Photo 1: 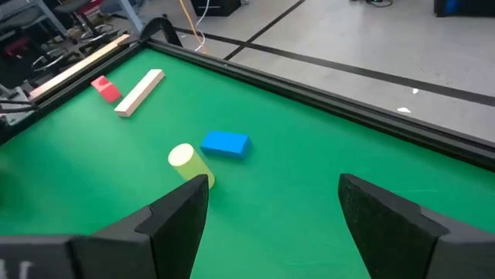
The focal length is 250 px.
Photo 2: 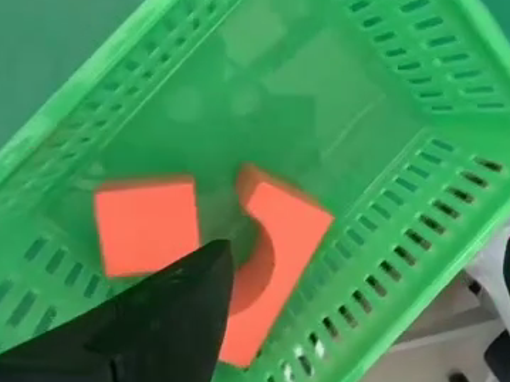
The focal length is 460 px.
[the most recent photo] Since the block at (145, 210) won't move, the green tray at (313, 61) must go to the left in the image to meet it.
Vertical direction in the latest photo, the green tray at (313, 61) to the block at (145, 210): down.
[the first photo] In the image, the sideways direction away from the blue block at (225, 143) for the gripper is right.
